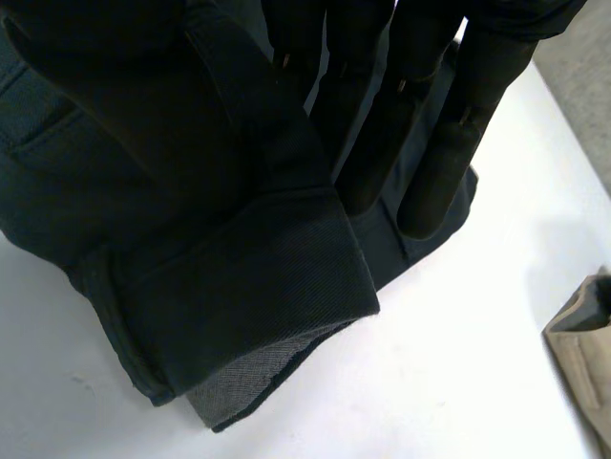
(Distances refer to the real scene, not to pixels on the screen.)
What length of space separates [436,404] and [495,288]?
12.6 cm

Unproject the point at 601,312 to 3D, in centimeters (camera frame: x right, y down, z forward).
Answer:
(29.1, 8.3, 36.2)

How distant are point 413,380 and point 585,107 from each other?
0.62 metres

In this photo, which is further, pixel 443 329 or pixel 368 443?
pixel 443 329

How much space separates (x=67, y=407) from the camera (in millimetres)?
131

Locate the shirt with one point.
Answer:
(239, 276)

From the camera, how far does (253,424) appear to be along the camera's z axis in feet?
0.54

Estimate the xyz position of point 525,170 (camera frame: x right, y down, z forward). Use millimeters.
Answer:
(264, -66, 441)

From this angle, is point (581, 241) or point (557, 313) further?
point (581, 241)

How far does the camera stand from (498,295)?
0.992 feet

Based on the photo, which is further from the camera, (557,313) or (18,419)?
(557,313)

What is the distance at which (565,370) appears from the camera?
30.0 centimetres

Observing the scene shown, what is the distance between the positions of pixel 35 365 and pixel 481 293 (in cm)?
28.3

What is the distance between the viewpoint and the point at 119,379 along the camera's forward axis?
14.3 centimetres

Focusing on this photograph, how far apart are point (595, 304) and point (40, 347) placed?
1.474ft

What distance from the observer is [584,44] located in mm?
591

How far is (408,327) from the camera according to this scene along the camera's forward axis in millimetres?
235

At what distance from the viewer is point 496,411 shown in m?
0.25
